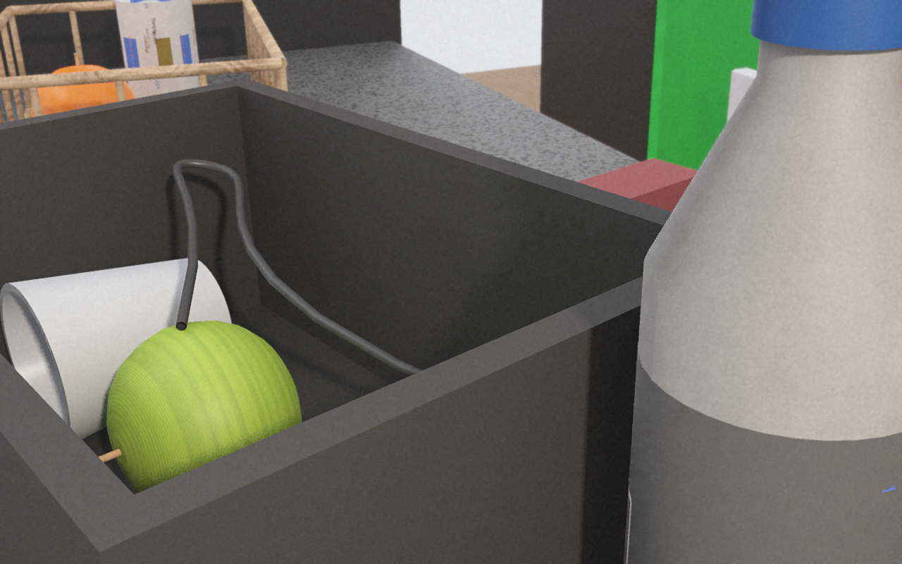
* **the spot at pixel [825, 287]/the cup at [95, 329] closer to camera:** the spot at pixel [825, 287]
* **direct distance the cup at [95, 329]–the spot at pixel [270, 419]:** 9.2 cm
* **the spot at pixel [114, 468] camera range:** 39.1 cm
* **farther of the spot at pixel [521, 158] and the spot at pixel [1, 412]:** the spot at pixel [521, 158]
